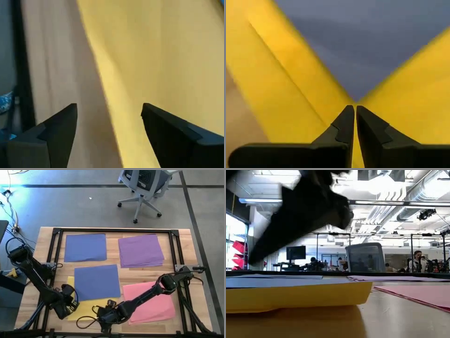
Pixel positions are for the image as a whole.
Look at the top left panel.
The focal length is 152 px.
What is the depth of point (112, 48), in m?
0.162
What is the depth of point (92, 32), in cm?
16.9
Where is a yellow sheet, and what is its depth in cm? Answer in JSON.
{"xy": [167, 70], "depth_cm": 14.4}
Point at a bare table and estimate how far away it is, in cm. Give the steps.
Pixel: (55, 70)
Opposite edges: (32, 93), (99, 76)
Span in pixels = √((99 - 32)² + (93 - 76)²) = 69 px
True span ≈ 7.9 cm
Distance from the camera = focal length · true span / span in pixels = 152 · 7.9 / 69 = 17.4 cm
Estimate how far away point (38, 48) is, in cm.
18.0
